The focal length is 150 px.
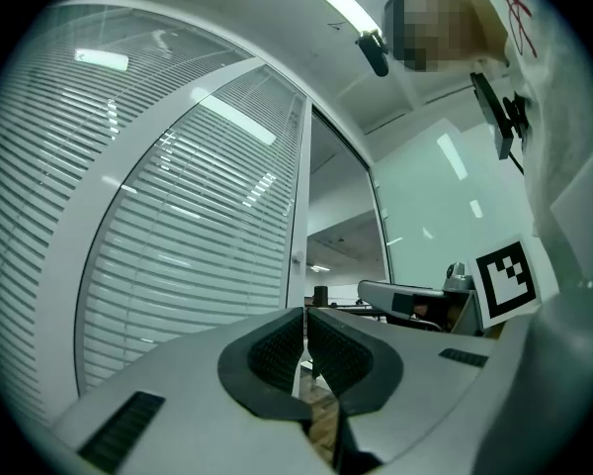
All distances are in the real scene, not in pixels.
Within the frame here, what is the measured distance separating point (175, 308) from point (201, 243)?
12.6 cm

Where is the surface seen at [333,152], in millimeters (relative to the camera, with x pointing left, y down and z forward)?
(-714, -1665, 2640)

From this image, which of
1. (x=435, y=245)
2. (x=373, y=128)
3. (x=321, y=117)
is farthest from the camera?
(x=373, y=128)

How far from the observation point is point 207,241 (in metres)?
0.273

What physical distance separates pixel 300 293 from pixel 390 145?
2566mm

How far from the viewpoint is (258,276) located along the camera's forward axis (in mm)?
324

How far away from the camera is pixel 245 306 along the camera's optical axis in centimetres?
28.7

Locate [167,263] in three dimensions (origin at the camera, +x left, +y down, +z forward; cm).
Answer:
(22.6, 4.6, 21.6)

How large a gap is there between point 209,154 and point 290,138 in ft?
1.153

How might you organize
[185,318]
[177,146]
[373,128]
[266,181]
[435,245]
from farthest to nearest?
[373,128] → [435,245] → [266,181] → [177,146] → [185,318]

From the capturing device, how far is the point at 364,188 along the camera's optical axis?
196.8 cm

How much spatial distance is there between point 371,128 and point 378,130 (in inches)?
5.40

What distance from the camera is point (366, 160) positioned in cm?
127.2

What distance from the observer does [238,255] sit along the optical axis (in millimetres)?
308

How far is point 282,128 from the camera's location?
1.712 feet

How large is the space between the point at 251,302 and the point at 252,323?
0.245 m

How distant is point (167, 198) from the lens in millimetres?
236

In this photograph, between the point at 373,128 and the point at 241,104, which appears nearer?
the point at 241,104

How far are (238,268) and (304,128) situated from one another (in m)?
0.689

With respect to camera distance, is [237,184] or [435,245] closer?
[237,184]

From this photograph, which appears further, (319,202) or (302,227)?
(319,202)

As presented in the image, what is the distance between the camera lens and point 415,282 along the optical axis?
795 millimetres

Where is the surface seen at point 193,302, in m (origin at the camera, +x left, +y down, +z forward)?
(0.185, 0.115, 0.227)
